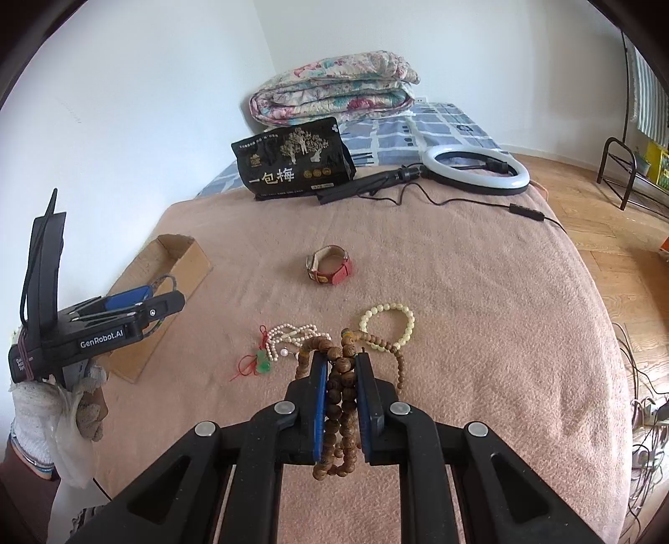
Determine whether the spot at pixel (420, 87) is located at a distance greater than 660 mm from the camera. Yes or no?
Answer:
yes
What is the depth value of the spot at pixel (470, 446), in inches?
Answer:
2.2
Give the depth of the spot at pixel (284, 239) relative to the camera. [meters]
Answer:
0.419
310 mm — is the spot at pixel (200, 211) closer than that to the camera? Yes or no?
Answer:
no
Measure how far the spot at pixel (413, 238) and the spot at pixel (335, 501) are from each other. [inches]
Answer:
13.5
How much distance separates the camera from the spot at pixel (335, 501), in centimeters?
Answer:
16.8
